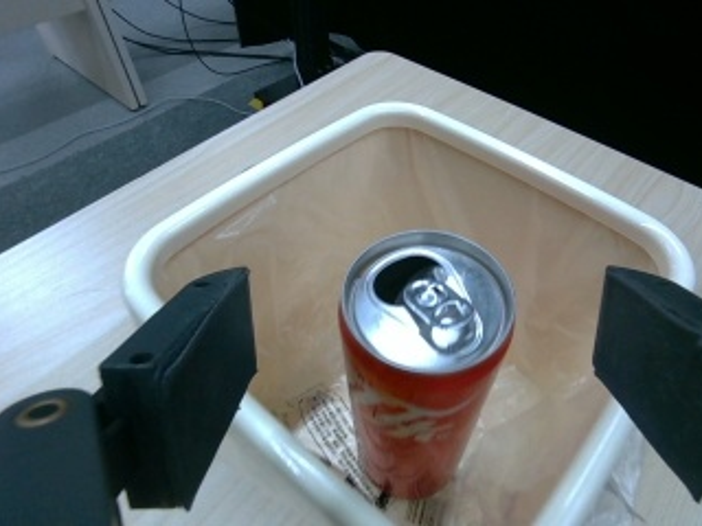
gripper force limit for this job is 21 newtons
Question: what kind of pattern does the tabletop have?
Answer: light wood grain

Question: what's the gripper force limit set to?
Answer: the gripper force limit is 21 newtons.

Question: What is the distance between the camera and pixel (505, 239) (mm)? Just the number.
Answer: 230

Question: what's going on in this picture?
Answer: an open drink can is in a lined white-rimmed bin on a light wooden table, with dark gripper jaws on either side.

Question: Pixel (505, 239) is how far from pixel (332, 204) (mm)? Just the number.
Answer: 88

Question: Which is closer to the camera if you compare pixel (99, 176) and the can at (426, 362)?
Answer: can at (426, 362)

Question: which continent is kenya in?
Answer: kenya is in africa.

